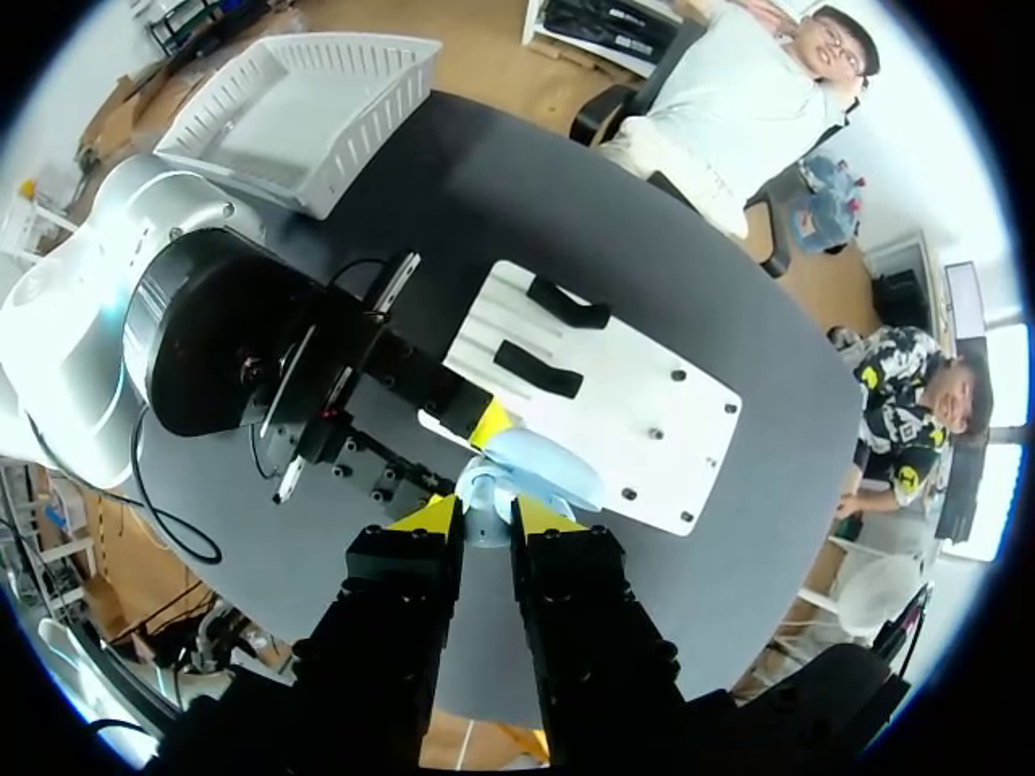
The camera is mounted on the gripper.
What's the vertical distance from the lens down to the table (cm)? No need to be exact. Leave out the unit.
29

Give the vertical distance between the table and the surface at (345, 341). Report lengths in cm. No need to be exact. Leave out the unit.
16

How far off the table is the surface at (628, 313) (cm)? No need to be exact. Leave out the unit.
0

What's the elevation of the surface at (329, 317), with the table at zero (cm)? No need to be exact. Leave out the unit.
16

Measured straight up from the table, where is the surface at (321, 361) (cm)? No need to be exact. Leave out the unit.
16

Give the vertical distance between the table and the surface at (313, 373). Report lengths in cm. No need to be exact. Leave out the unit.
16

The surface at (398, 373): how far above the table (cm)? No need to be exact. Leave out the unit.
16

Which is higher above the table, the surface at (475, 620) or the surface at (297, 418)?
surface at (297, 418)

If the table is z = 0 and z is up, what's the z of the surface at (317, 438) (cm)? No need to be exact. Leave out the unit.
16

